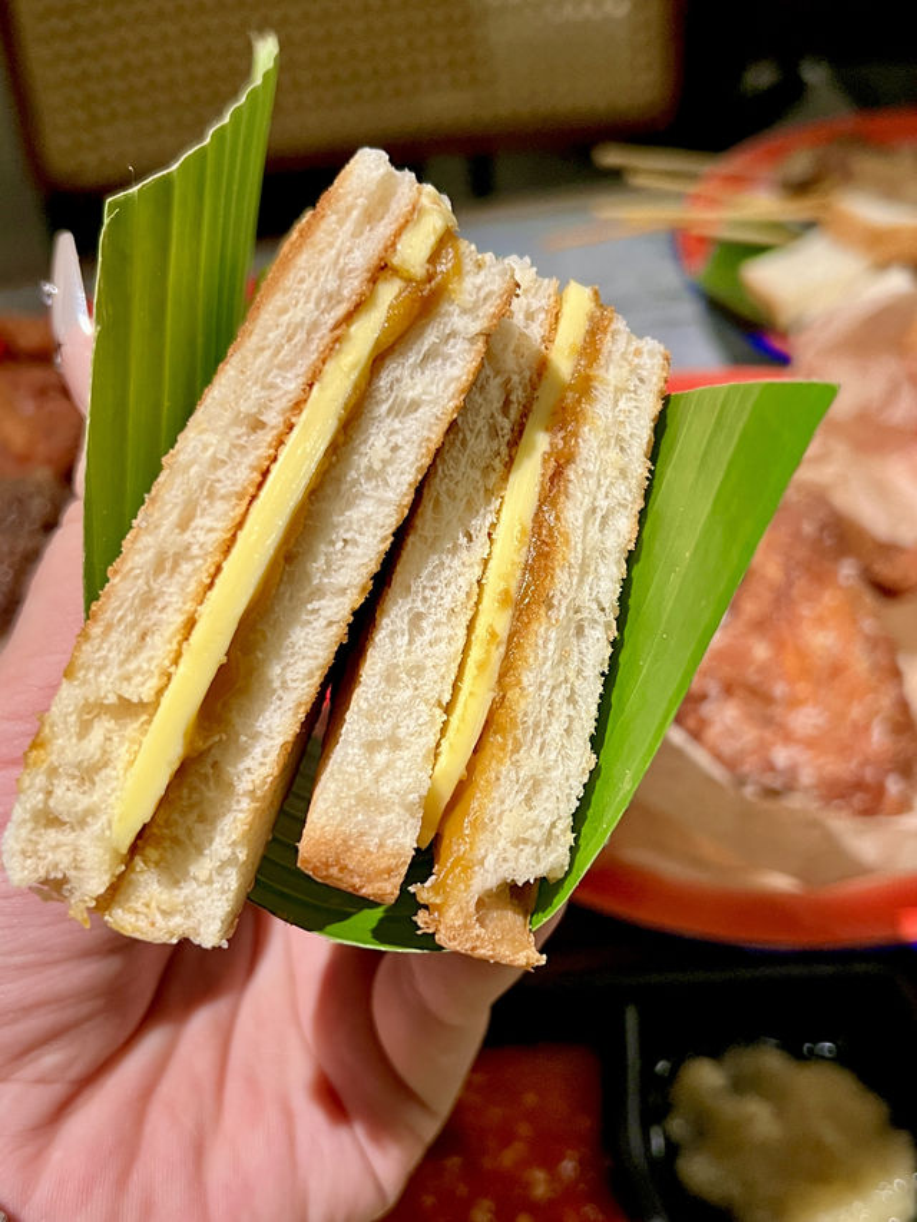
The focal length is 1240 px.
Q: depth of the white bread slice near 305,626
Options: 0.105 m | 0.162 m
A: 0.162 m
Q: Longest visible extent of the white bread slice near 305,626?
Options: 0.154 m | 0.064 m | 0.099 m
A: 0.099 m
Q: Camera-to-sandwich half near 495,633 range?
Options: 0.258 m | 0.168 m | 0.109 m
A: 0.168 m
